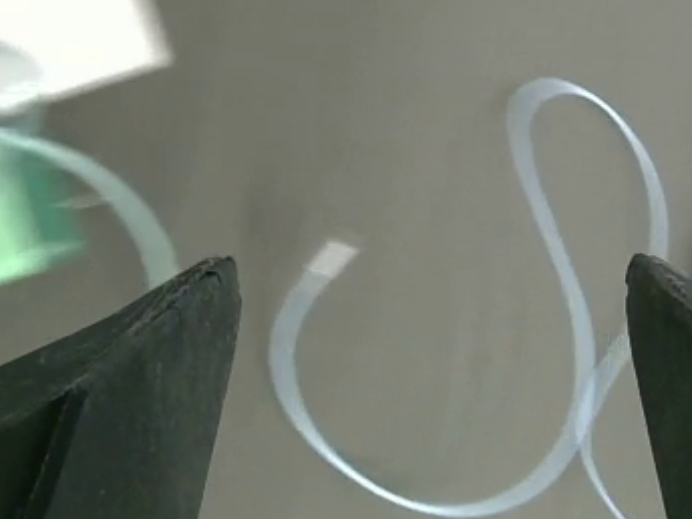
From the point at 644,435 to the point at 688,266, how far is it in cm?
11.9

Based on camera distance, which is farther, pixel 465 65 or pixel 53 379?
pixel 465 65

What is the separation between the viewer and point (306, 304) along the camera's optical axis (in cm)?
31.9

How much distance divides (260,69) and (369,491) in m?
0.180

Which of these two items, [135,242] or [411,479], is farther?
[411,479]

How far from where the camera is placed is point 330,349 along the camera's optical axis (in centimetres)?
32.7

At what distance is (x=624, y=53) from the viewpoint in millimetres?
463

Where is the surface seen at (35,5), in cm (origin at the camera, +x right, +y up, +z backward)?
(-8.8, 7.3, -22.6)

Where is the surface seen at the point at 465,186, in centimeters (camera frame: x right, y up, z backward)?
(5.8, 3.6, -37.6)

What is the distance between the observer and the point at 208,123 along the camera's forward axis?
29.1 cm

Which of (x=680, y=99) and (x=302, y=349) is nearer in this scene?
(x=302, y=349)

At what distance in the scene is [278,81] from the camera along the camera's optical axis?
309mm

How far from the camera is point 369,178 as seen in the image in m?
0.338

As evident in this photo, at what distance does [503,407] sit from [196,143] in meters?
0.205

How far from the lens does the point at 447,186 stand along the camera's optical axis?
36.8 cm

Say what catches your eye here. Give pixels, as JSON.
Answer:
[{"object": "white cable", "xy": [576, 294]}]

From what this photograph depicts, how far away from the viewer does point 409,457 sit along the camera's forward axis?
0.354 m

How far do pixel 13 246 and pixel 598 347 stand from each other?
1.066 feet
